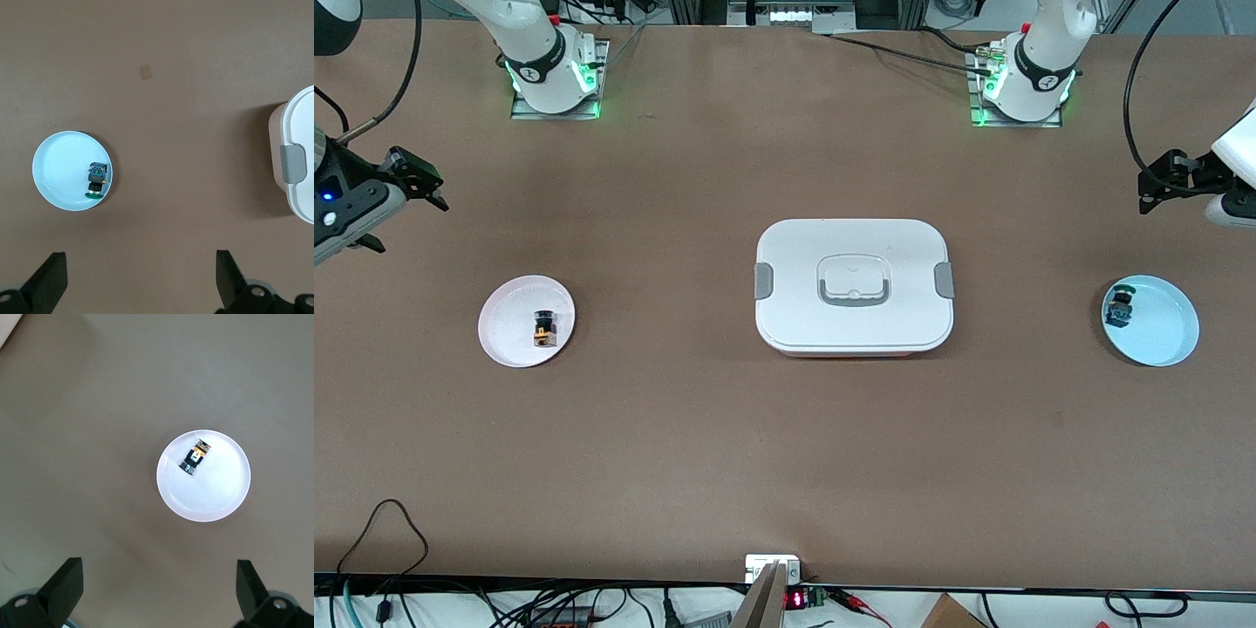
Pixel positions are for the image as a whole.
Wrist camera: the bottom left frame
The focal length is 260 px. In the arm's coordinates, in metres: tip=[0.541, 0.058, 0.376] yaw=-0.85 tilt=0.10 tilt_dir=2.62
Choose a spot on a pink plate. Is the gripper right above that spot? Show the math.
Pink plate: at (222, 500)
Going straight down, the gripper lands at: (189, 474)
Gap right in the picture ≈ 0.065 m
Gap up in the picture ≈ -0.057 m
Picture right, in the arm's axes = (cos(yaw), sin(yaw)) = (cos(-0.85), sin(-0.85)) = (0.660, -0.751)
Picture up, in the arm's axes = (-sin(yaw), cos(yaw)) = (0.751, 0.660)
Move = gap right · picture right + gap up · picture up = 0.065 · (0.660, -0.751) + (-0.057) · (0.751, 0.660) = (0.000, -0.086) m
New position = tip + move = (0.541, 0.058) + (0.000, -0.086) = (0.541, -0.028) m
Length of the move = √(0.000² + (-0.086)²) = 0.086 m
Lined up (within 0.02 m)? 0.086 ≥ 0.02, so no
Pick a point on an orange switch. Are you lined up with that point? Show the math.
Orange switch: at (194, 458)
Going straight down, the gripper lands at: (189, 474)
Gap right in the picture ≈ 0.009 m
Gap up in the picture ≈ 0.030 m
Picture right, in the arm's axes = (cos(yaw), sin(yaw)) = (cos(-0.85), sin(-0.85)) = (0.660, -0.751)
Picture up, in the arm's axes = (-sin(yaw), cos(yaw)) = (0.751, 0.660)
Move = gap right · picture right + gap up · picture up = 0.009 · (0.660, -0.751) + 0.030 · (0.751, 0.660) = (0.028, 0.013) m
New position = tip + move = (0.541, 0.058) + (0.028, 0.013) = (0.569, 0.071) m
Length of the move = √(0.028² + 0.013²) = 0.031 m
Lined up (within 0.02 m)? 0.031 ≥ 0.02, so no
